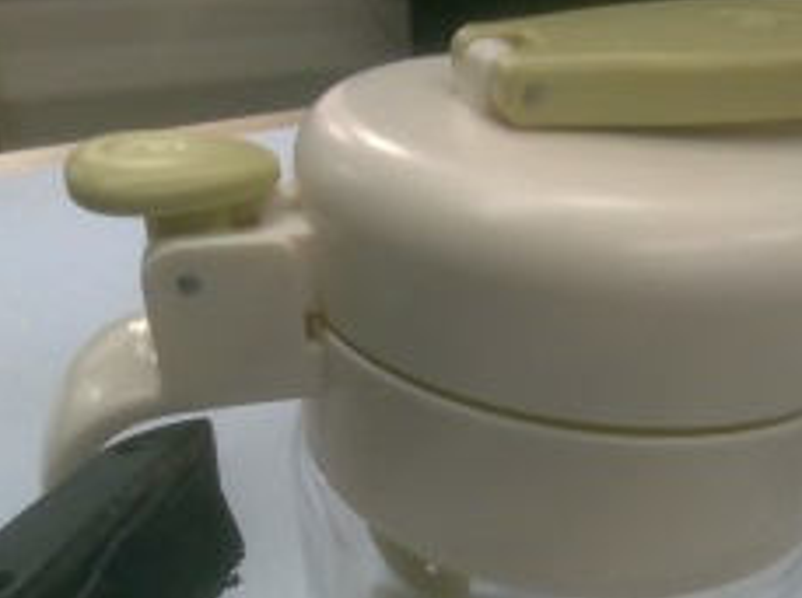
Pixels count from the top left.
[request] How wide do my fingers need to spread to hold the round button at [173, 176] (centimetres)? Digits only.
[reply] 1
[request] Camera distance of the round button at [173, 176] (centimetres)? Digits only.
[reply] 8
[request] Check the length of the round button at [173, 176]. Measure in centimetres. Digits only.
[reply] 2
